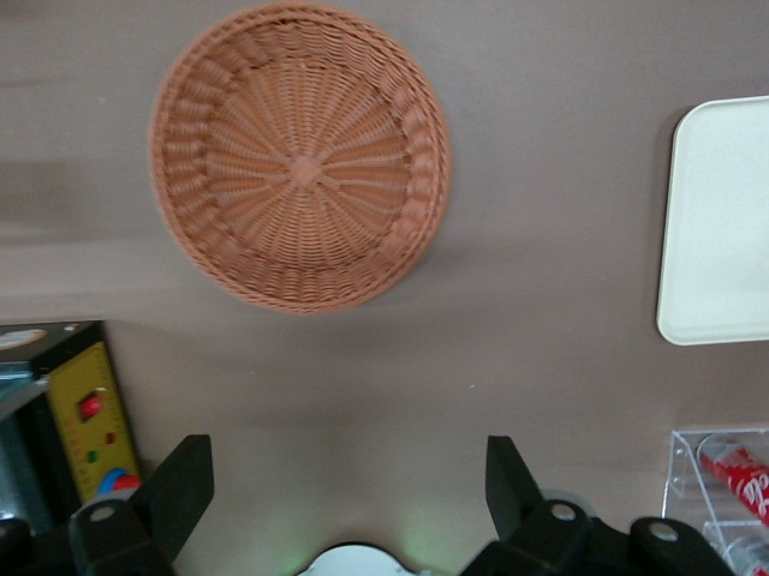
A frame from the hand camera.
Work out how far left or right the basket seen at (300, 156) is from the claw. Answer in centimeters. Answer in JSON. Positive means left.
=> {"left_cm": 7.7}
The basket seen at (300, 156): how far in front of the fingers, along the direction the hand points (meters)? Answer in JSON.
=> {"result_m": 0.352}
